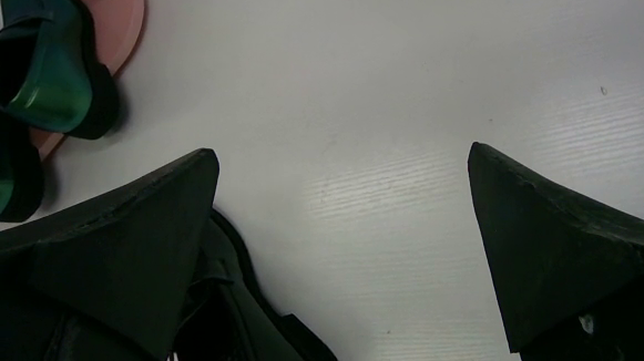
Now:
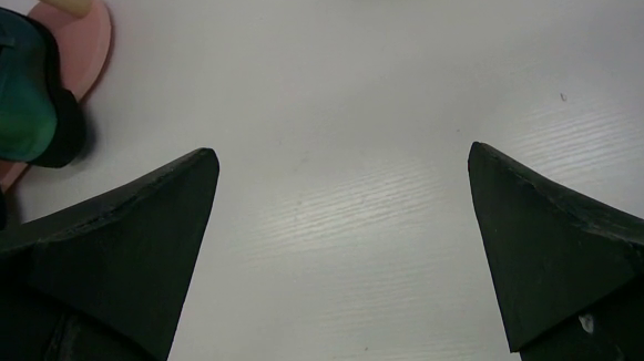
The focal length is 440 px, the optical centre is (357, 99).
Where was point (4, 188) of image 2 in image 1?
[43, 157]
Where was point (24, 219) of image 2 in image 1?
[61, 187]
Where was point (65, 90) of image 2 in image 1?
[100, 64]
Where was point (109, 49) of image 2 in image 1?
[142, 24]
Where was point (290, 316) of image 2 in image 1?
[314, 295]
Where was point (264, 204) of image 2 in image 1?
[291, 184]
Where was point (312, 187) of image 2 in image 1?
[339, 170]
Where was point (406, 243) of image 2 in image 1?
[432, 230]
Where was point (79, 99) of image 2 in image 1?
[113, 73]
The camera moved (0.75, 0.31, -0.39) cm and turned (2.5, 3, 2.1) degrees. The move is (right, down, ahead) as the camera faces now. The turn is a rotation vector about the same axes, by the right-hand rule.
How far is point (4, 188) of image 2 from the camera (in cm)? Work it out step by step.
In image 1: (43, 157)
Lens distortion: small
Corrected for the turn = (43, 157) rotated by (-2.5, -3, -2.1) degrees = (7, 192)
Disparity in y = 192 - 188 = 4 px, too small to triangulate
Depth ≈ 55.9 cm
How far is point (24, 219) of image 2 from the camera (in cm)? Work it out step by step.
In image 1: (61, 187)
Lens distortion: small
Corrected for the turn = (61, 187) rotated by (-2.5, -3, -2.1) degrees = (27, 223)
Disparity in y = 223 - 219 = 4 px, too small to triangulate
Depth ≈ 55.5 cm
